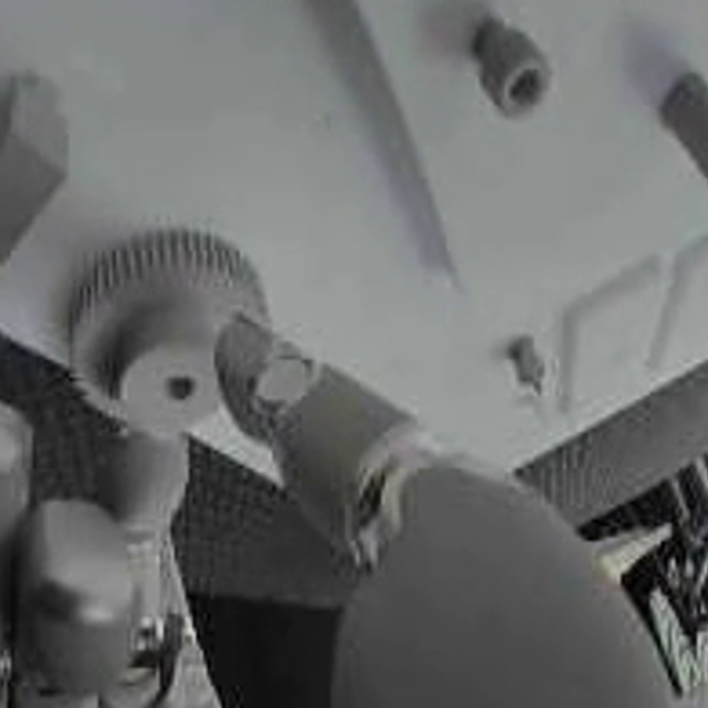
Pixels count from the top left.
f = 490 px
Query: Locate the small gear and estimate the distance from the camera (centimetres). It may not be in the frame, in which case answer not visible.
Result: [161, 314], 11.9cm
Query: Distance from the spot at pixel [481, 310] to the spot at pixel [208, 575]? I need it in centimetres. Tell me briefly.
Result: Roughly 24.2cm.
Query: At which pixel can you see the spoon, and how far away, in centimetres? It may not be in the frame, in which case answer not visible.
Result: not visible
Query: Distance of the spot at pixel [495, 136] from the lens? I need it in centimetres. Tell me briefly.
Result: About 12.3cm from the camera.
